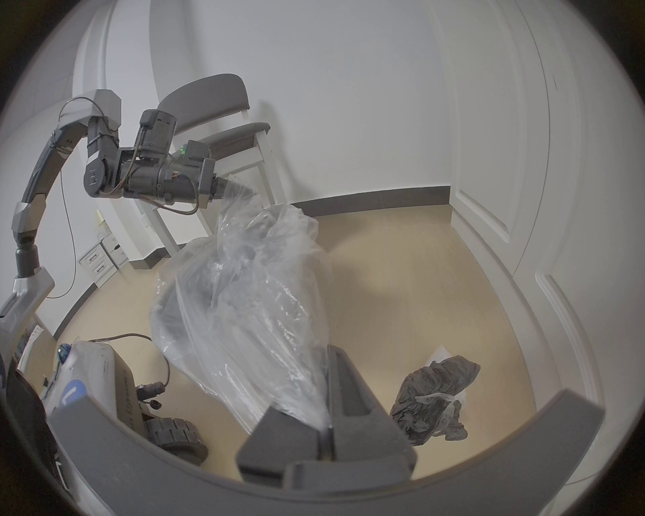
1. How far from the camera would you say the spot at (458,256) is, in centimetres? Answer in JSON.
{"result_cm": 44.8}
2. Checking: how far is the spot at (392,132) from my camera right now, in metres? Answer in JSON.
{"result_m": 0.598}
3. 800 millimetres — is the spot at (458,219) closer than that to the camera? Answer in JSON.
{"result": true}
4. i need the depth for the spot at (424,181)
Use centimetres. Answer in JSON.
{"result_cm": 68.8}
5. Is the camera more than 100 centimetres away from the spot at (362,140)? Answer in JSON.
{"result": false}
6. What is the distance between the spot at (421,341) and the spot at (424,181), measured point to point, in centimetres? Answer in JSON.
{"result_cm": 70.7}
